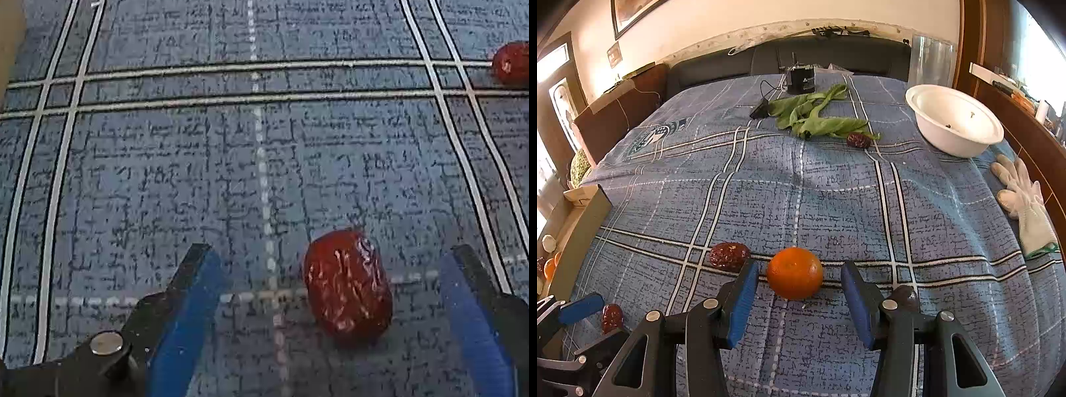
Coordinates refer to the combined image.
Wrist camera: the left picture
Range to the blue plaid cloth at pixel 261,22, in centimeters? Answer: 18.2 centimeters
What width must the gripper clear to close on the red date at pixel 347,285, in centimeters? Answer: 2.1 centimeters
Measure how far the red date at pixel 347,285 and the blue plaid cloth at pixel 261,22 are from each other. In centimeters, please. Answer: 11.6 centimeters
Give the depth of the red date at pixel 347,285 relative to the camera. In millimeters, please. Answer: 111 millimeters
